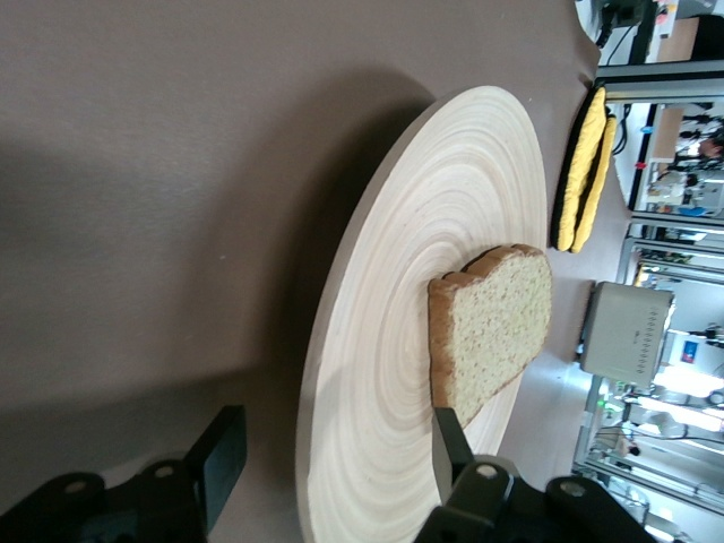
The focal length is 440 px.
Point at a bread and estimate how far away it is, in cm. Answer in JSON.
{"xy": [489, 308], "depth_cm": 31.9}
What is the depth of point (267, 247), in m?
0.181
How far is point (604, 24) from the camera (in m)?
0.624
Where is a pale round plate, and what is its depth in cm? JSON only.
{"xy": [456, 191], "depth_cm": 27.1}
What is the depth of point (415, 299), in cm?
27.7
